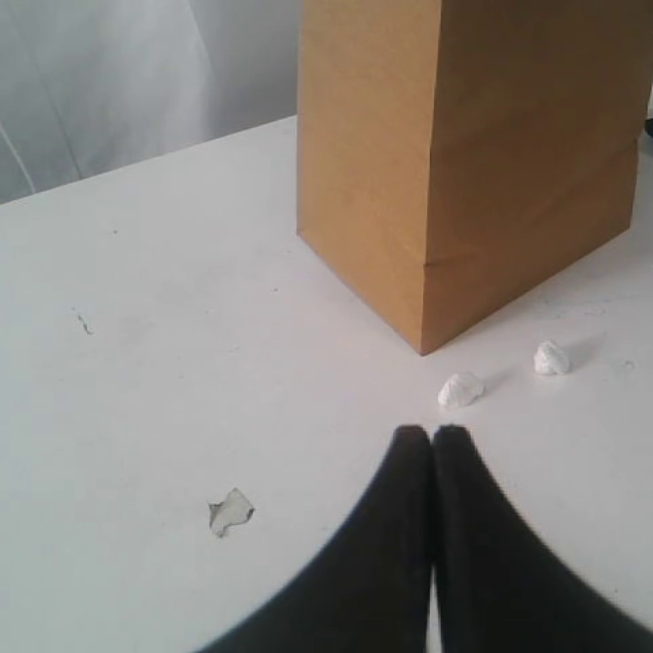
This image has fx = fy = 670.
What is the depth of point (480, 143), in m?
0.353
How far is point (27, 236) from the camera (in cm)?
59.8
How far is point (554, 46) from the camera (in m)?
0.353
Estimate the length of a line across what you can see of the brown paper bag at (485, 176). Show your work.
Real size ≈ 23.2 cm
Edge pixels: (299, 176), (634, 176)
Size in pixels = 634 - 299 = 335 px
